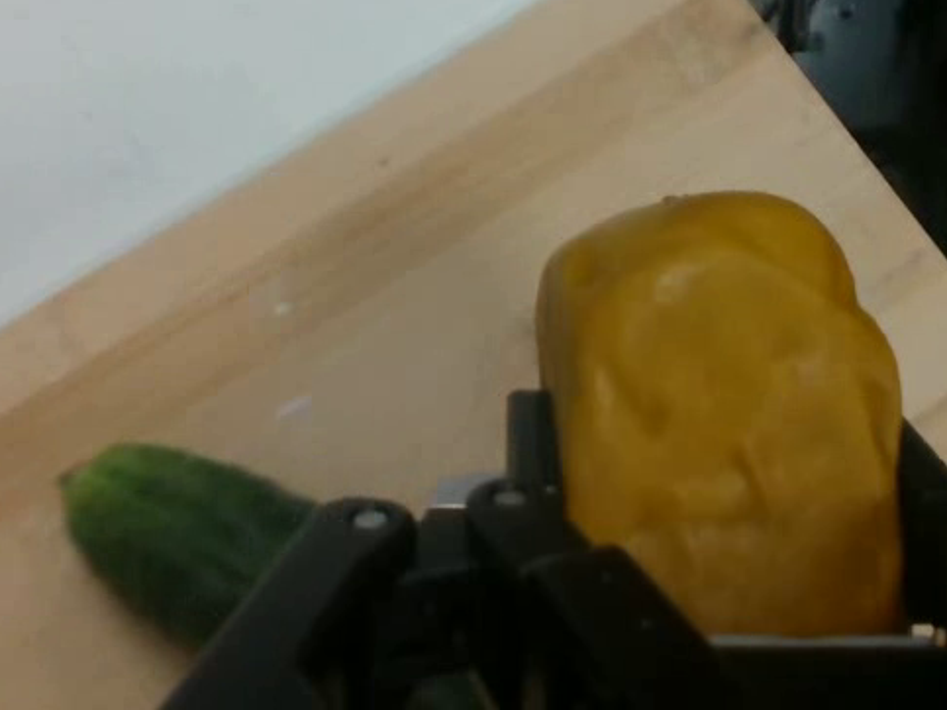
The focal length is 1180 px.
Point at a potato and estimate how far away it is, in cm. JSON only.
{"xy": [726, 405], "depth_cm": 15.0}
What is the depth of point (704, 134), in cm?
31.4
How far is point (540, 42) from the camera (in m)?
0.32
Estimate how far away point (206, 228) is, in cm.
30.8
